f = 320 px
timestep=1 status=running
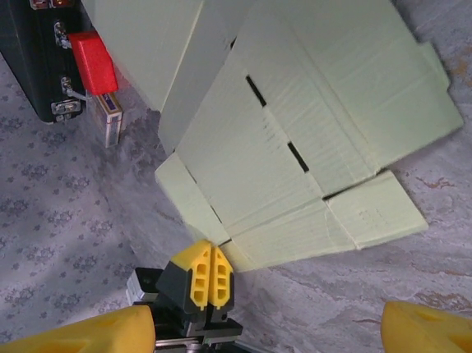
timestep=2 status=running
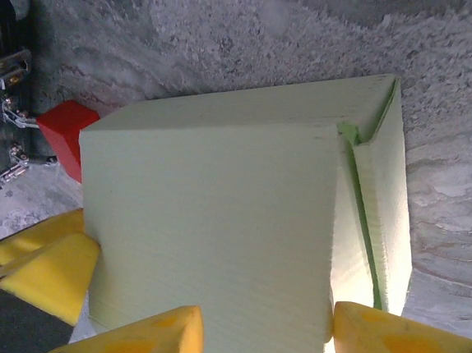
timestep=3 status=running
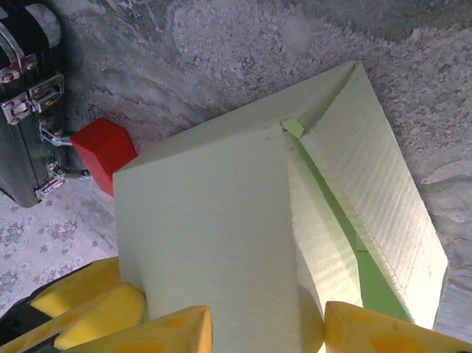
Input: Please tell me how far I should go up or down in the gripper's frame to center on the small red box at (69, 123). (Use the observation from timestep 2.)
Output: up 24 millimeters
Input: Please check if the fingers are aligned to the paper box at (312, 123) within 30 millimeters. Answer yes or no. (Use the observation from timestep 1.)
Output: no
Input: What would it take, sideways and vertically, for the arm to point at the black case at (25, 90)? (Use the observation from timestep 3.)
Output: left 144 millimeters; up 49 millimeters
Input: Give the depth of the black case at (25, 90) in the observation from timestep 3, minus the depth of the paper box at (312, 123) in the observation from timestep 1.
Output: 27 millimeters
